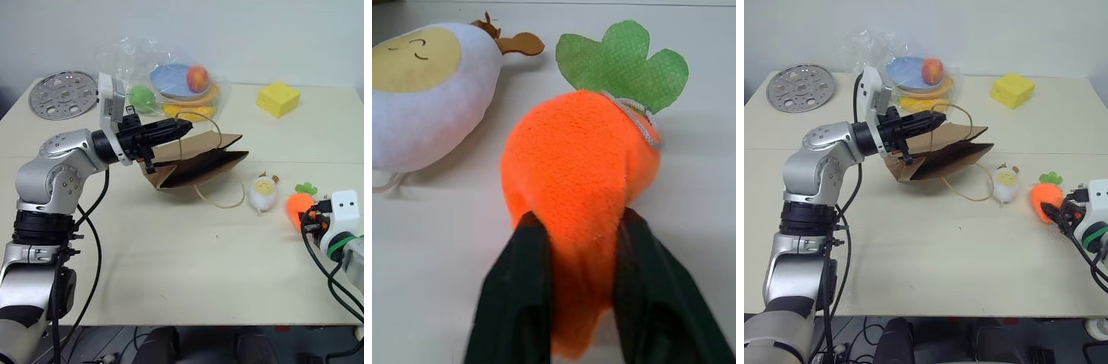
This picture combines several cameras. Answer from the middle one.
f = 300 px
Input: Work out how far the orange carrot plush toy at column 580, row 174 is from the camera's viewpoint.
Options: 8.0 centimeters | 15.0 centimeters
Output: 8.0 centimeters
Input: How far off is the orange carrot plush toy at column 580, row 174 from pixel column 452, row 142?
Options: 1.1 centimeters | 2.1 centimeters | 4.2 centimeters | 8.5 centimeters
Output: 8.5 centimeters
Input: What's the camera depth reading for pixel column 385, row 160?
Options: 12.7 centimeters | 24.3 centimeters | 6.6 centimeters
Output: 12.7 centimeters
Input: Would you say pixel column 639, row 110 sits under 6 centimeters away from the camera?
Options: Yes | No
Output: No
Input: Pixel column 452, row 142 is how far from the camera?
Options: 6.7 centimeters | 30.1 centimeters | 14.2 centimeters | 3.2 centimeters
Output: 14.2 centimeters
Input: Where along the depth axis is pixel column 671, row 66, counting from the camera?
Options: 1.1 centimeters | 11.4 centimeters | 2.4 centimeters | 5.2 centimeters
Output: 11.4 centimeters
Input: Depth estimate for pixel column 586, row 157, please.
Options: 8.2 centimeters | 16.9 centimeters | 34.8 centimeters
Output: 8.2 centimeters
